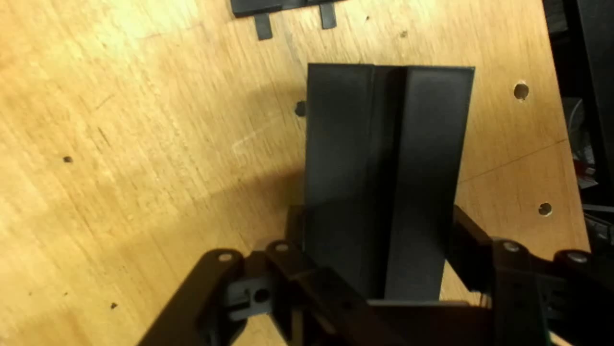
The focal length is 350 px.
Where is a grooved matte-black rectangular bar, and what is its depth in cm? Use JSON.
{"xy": [438, 88], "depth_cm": 13.2}
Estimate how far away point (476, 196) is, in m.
0.23
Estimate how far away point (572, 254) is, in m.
0.12
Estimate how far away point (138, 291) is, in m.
0.22
